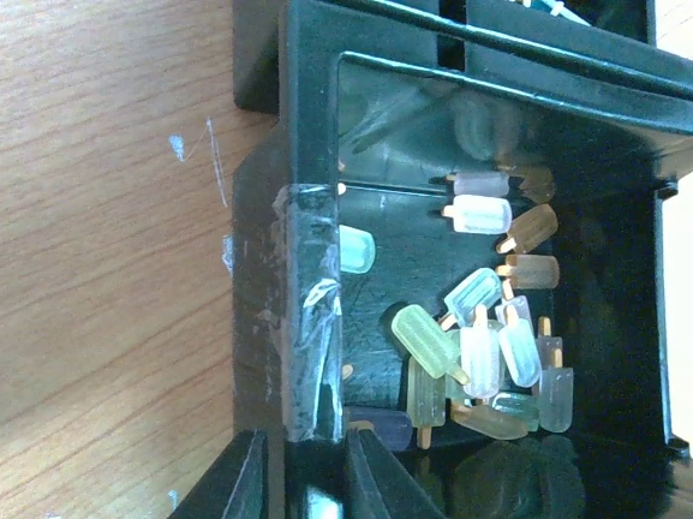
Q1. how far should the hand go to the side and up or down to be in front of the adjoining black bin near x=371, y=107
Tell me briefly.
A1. Jog 0.02 m right and 0.06 m up.

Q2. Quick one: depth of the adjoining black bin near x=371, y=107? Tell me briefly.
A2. I'd say 0.12 m.

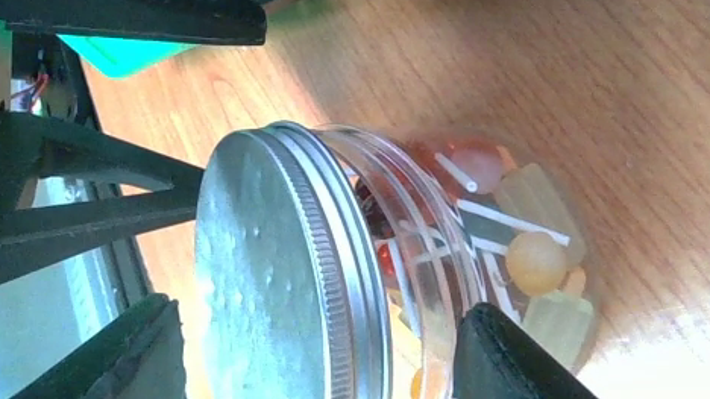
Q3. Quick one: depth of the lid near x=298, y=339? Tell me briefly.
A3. I'd say 0.11 m.

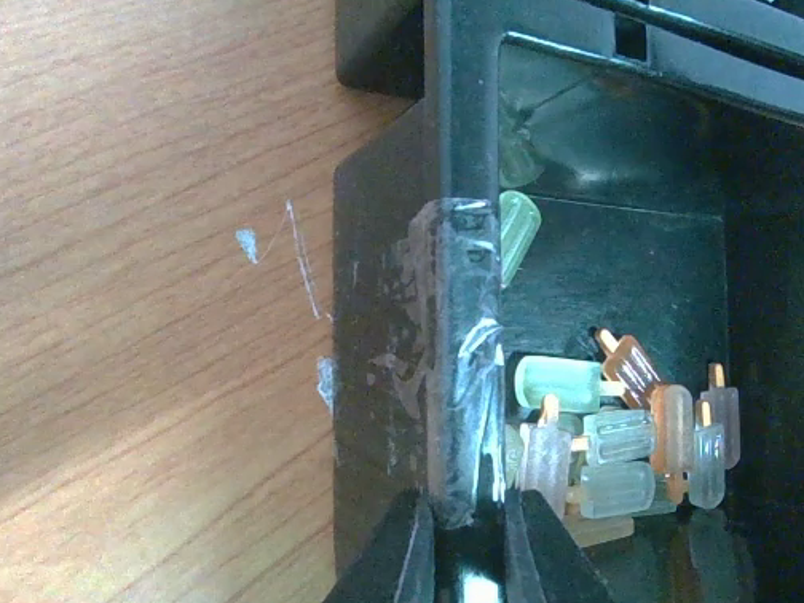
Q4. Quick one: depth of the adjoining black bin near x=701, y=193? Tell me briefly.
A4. I'd say 0.19 m.

